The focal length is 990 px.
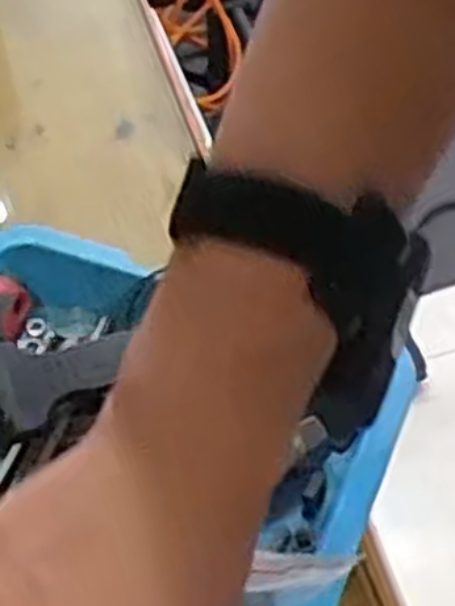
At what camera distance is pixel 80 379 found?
16.59 inches

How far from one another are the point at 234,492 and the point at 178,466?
0.019 metres

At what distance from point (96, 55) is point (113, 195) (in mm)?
110

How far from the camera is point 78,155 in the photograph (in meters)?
0.599

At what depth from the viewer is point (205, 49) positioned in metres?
1.862

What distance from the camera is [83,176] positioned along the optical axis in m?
0.589

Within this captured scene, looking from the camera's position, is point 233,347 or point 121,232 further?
point 121,232

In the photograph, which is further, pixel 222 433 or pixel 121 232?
pixel 121 232

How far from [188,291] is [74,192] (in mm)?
323

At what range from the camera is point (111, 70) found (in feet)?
2.057

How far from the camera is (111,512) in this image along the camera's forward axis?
275 millimetres

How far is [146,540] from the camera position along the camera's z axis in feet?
0.907

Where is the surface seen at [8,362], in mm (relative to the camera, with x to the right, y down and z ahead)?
(-92, 25, 415)

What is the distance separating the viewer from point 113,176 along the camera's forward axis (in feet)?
1.922

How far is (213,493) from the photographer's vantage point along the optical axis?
0.926 feet

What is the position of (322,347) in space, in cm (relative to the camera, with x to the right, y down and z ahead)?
(2.8, 1.3, 29.0)

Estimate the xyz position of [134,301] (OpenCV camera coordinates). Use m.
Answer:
(-0.044, 0.000, 0.468)

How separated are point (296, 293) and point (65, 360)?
169 millimetres

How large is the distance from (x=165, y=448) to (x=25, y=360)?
0.522ft

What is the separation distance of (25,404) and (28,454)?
23 mm
